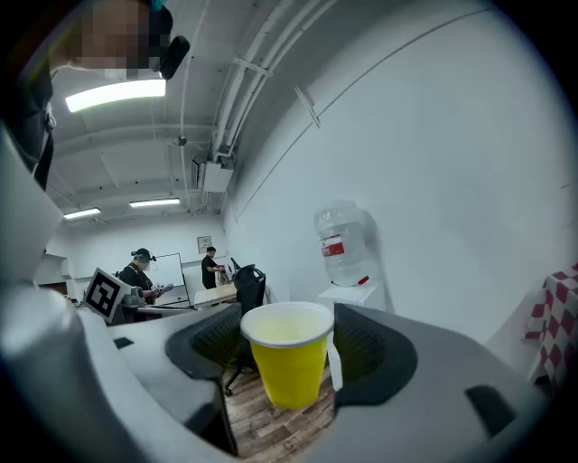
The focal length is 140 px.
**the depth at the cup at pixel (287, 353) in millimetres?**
roughly 62 mm

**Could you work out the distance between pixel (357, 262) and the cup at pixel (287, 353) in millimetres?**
roughly 677 mm

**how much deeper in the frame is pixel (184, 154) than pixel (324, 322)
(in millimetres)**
roughly 1932 mm

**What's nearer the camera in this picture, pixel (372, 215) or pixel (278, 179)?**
pixel (372, 215)

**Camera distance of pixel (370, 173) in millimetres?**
roughly 696 mm

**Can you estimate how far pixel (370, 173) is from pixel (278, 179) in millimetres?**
roughly 994 mm

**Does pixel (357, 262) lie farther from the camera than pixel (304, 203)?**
no

